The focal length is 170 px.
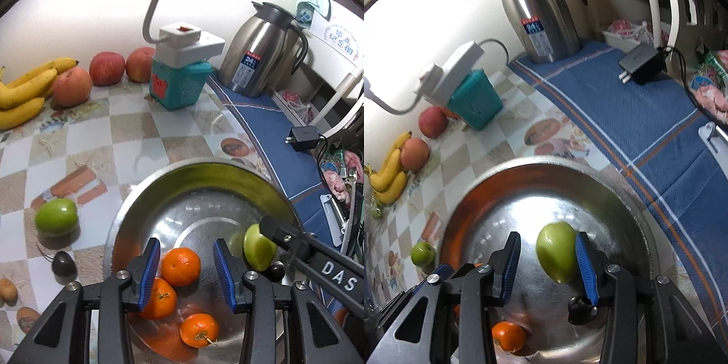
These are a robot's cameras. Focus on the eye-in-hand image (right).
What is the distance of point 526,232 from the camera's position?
17.6cm

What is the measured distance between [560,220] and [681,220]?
0.414 ft

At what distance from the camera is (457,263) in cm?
17.5

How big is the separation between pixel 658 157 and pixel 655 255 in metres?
0.109

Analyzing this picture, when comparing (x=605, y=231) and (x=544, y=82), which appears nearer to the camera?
(x=605, y=231)

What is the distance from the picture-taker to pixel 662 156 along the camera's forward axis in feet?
0.519

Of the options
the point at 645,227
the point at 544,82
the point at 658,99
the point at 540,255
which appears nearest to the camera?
the point at 645,227

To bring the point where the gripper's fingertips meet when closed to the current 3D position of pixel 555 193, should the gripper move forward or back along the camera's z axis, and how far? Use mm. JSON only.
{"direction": "forward", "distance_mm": 50}

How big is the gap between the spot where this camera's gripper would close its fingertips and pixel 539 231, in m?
0.047

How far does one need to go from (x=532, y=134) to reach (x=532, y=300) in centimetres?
20.2

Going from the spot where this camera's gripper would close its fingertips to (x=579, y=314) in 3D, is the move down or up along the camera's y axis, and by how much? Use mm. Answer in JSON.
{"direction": "down", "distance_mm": 65}

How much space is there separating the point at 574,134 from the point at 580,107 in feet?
0.165

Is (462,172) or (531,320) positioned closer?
(531,320)

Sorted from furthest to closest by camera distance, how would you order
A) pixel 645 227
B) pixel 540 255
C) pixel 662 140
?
pixel 662 140 → pixel 540 255 → pixel 645 227

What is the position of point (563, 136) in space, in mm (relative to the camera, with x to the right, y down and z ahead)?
(22, -57, 208)

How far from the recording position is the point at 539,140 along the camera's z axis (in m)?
0.218

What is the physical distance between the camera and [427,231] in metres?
0.231

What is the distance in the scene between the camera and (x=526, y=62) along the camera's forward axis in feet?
1.108

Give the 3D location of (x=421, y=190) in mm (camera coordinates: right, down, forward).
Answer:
(-251, 14, 278)

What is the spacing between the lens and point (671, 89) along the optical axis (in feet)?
0.611

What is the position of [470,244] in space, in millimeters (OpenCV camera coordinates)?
(-95, 77, 189)

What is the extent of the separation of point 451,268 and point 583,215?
5.85 inches

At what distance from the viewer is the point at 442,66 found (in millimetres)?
183

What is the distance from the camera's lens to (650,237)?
0.107 m

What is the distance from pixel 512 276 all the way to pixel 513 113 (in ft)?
0.796

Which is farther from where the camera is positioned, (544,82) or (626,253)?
(544,82)

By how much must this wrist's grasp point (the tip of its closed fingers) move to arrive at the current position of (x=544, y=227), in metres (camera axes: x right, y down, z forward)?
(-0.003, -0.006, 0.013)
